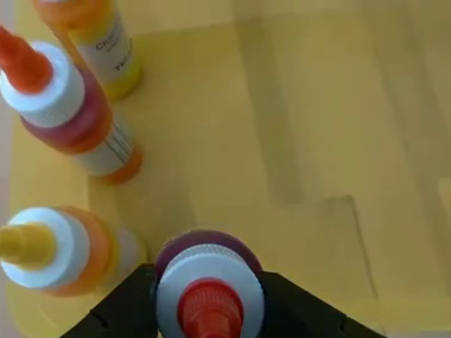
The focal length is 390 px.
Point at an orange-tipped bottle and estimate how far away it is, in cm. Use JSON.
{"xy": [51, 93], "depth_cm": 13.3}
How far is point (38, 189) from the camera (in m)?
0.232
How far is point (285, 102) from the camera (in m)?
0.219
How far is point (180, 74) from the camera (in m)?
0.230
